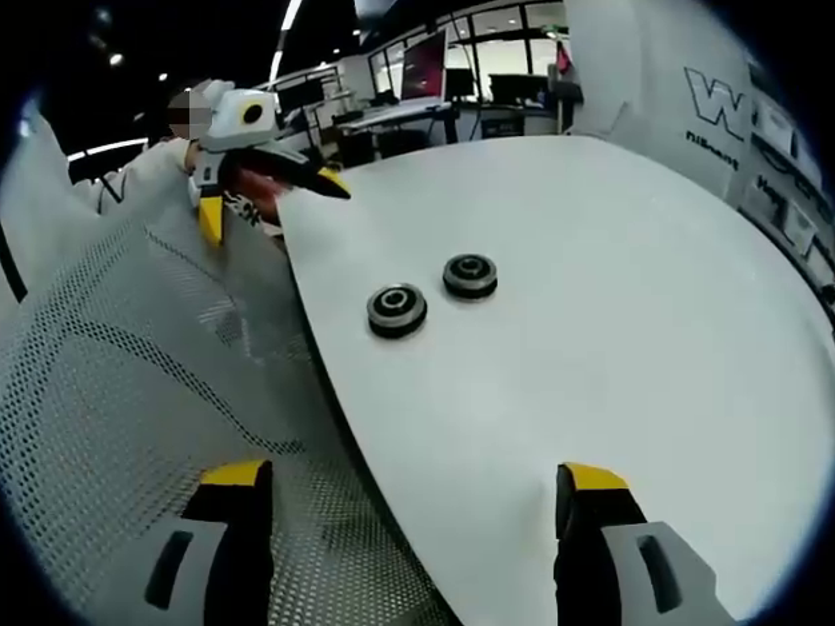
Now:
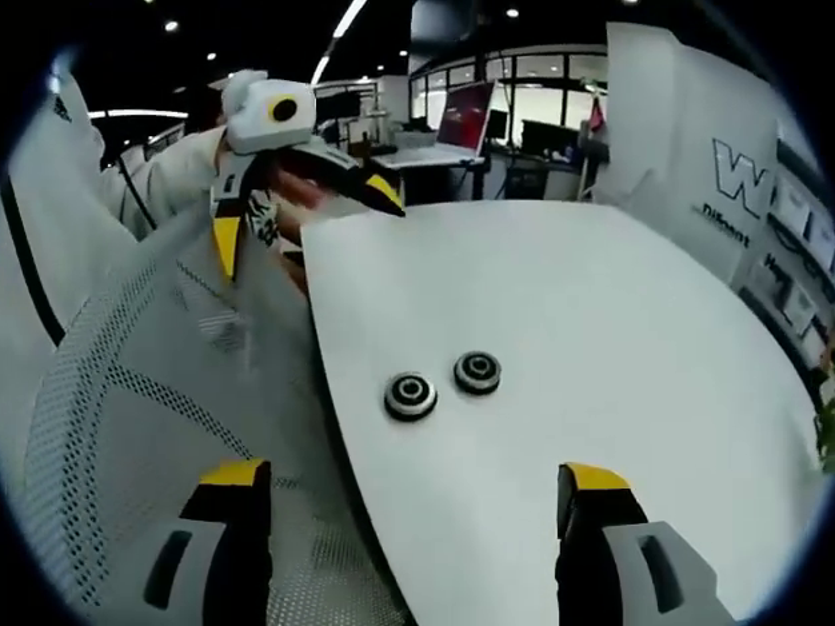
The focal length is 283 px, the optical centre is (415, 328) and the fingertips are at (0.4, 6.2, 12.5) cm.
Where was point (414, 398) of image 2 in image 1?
[399, 307]
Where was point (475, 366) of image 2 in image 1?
[465, 267]
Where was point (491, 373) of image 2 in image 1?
[485, 272]
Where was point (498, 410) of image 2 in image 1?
[495, 314]
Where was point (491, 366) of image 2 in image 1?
[484, 265]
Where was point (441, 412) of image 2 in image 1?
[432, 322]
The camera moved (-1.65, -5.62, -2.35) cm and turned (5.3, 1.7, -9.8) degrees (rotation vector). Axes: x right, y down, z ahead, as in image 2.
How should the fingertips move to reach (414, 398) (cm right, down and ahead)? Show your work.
Same point in image 1: (399, 307)
Lens distortion: small
Without the rotation = (399, 307) rotated by (-5.3, -1.7, 9.8) degrees = (392, 330)
Disparity in y = 330 - 398 = -68 px
Pixels from centre = 330 - 328 = 2 px
Depth = (focal length * move down - pixels from centre * move ahead) / disparity = (283 * (-5.62) - 2 * (-2.35)) / (-68) = (-1590.46 - (-4.7)) / (-68) = -1585.76 / (-68) = 23.3 cm
Right of the camera = (x - centre x) * depth / focal length = (414 - 415) * 23.3 / 283 = -0.1 cm
Down from the camera = (y - centre y) * depth / focal length = (398 - 328) * 23.3 / 283 = 5.8 cm
From the fingertips = (right, down, depth) - fingertips = (-0.1, 5.8, 23.3) - (0.4, 6.2, 12.5) = (-0.5, -0.4, 10.8) cm
Between the fingers? no
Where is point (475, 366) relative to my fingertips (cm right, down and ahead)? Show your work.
Same point in image 1: (465, 267)
Lens distortion: small
Without the rotation = (465, 267) rotated by (-5.3, -1.7, 9.8) degrees = (463, 303)
Disparity in y = 303 - 366 = -63 px
Pixels from centre = 303 - 328 = -25 px
Depth = (focal length * move down - pixels from centre * move ahead) / disparity = (283 * (-5.62) - (-25) * (-2.35)) / (-63) = (-1590.46 - 58.75) / (-63) = -1649.21 / (-63) = 26.2 cm
Right of the camera: about 5.7 cm
Down from the camera: about 3.6 cm
From the fingertips = (right, down, depth) - fingertips = (5.7, 3.6, 26.2) - (0.4, 6.2, 12.5) = (5.3, -2.6, 13.7) cm
Between the fingers? no
